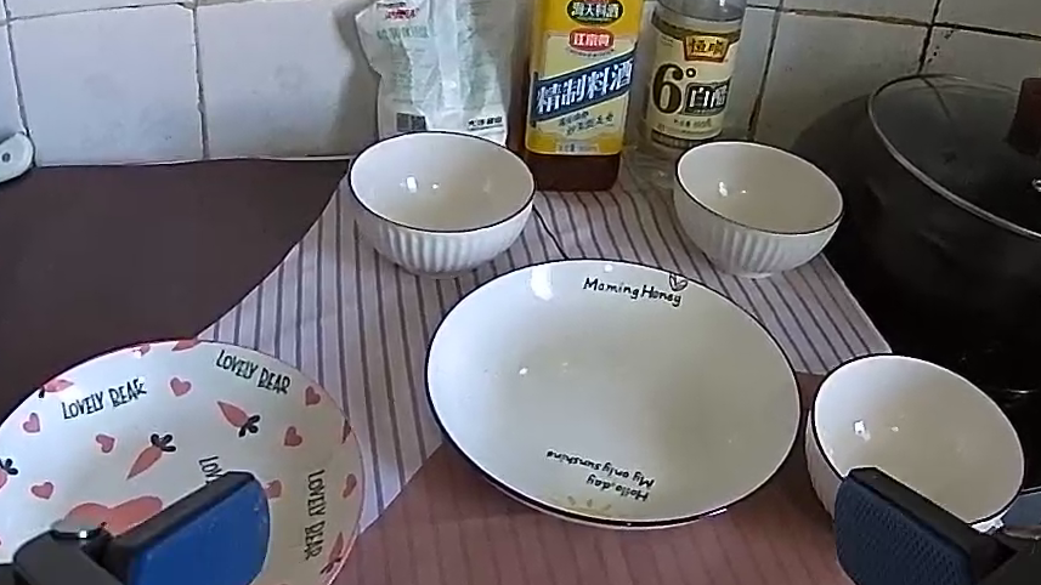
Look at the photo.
Want the lidded black pot at x=1013, y=194 closer to the image centre? Push it from which side, right or left?
right
Reading the photo left to right like a line of English text, do you come to the lidded black pot at x=1013, y=194 after or before the photo's centre?
after
